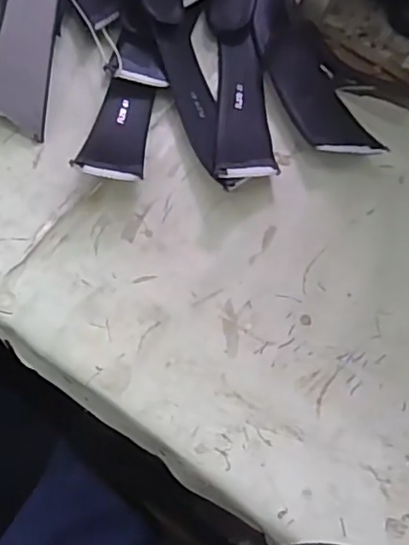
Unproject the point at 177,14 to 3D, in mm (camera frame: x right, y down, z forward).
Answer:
(-24, -201, 470)

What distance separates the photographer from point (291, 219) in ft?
1.45

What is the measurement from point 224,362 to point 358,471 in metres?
0.11

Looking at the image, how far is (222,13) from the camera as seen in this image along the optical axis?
505mm

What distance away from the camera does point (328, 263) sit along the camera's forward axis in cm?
43.4

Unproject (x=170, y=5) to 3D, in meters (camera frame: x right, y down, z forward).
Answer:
(-0.029, -0.206, 0.465)

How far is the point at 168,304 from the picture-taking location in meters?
0.40

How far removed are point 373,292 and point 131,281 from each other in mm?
173

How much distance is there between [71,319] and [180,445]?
112mm

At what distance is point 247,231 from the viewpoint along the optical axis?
0.43 meters

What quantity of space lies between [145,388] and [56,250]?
0.386ft

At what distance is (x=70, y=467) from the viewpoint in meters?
0.48

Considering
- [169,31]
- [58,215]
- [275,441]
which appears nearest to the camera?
[275,441]

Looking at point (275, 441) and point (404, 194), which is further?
point (404, 194)

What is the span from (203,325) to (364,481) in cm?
14.2

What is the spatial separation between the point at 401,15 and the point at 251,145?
17.3 centimetres

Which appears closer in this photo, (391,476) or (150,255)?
(391,476)

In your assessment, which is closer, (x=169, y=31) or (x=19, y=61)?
(x=19, y=61)

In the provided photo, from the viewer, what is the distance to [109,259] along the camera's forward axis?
407 millimetres

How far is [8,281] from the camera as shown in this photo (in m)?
0.39

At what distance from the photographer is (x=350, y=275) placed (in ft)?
1.42

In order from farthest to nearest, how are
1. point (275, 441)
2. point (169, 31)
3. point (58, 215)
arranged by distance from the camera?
point (169, 31) → point (58, 215) → point (275, 441)

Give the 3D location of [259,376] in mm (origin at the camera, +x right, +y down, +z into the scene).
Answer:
(35, 71, 391)
